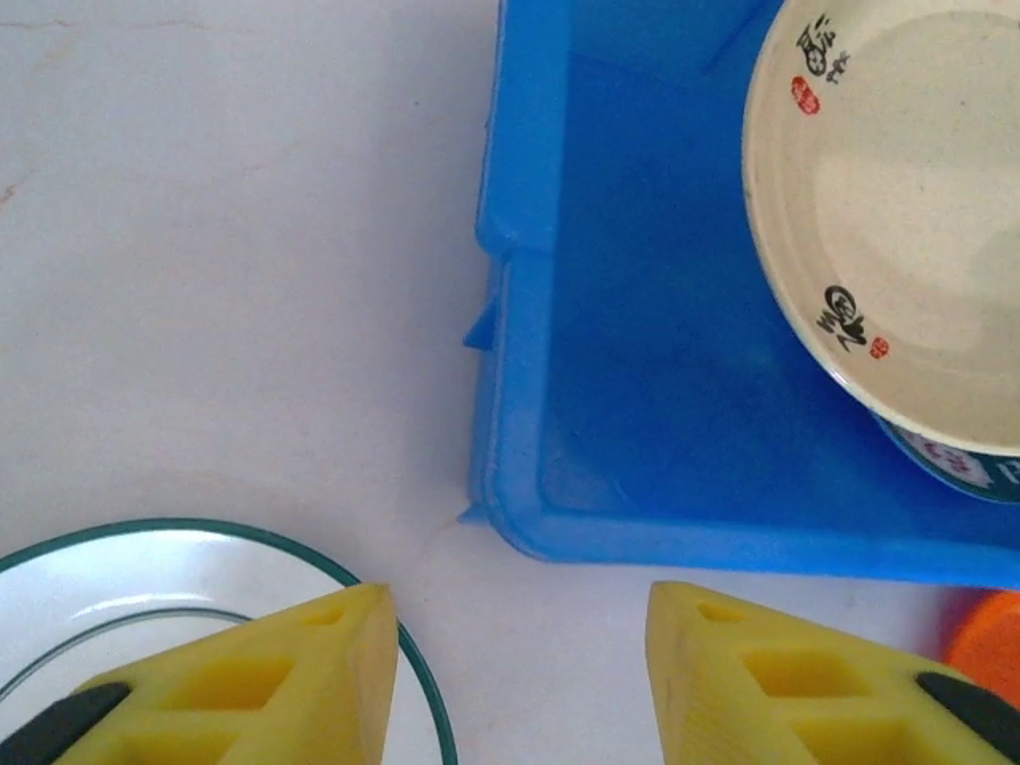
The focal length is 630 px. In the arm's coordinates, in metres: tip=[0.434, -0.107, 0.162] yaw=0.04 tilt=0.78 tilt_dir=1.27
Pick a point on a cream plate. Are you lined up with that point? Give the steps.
Cream plate: pixel (98, 598)
Going straight down, the gripper lands at: (397, 584)
Offset right in the image ≈ -0.091 m
Offset up in the image ≈ -0.002 m
Image right, in the arm's axes = (cos(yaw), sin(yaw)) = (cos(0.04), sin(0.04)) = (0.999, 0.040)
Image up, in the arm's axes = (-sin(yaw), cos(yaw)) = (-0.040, 0.999)
Move = offset right · image right + offset up · image up = -0.091 · (0.999, 0.040) + (-0.002) · (-0.040, 0.999) = (-0.091, -0.006) m
Target = tip + move = (0.434, -0.107) + (-0.091, -0.006) = (0.343, -0.113) m
Length of the move = √((-0.091)² + (-0.006)²) = 0.091 m
Lined up (within 0.02 m)? 0.091 ≥ 0.02, so no
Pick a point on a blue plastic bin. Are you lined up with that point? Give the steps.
Blue plastic bin: pixel (660, 423)
Going straight down, the gripper lands at: (397, 584)
Offset right in the image ≈ 0.106 m
Offset up in the image ≈ 0.063 m
Image right, in the arm's axes = (cos(yaw), sin(yaw)) = (cos(0.04), sin(0.04)) = (0.999, 0.040)
Image up, in the arm's axes = (-sin(yaw), cos(yaw)) = (-0.040, 0.999)
Move = offset right · image right + offset up · image up = 0.106 · (0.999, 0.040) + 0.063 · (-0.040, 0.999) = (0.103, 0.067) m
Target = tip + move = (0.434, -0.107) + (0.103, 0.067) = (0.537, -0.040) m
Length of the move = √(0.103² + 0.067²) = 0.123 m
Lined up (within 0.02 m)? 0.123 ≥ 0.02, so no
